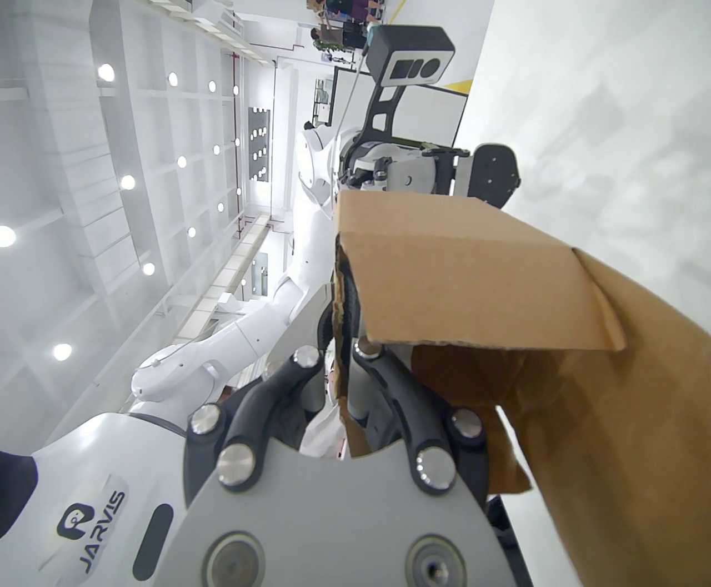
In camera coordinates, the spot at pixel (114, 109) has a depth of 388.4 cm.
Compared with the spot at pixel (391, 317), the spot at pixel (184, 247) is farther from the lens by 567.5 cm.
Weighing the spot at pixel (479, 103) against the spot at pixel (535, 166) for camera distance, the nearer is the spot at pixel (535, 166).
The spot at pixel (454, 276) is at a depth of 7.9 cm.
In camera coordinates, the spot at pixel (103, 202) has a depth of 393.1 cm.
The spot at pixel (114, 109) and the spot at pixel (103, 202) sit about 149.0 cm from each other.
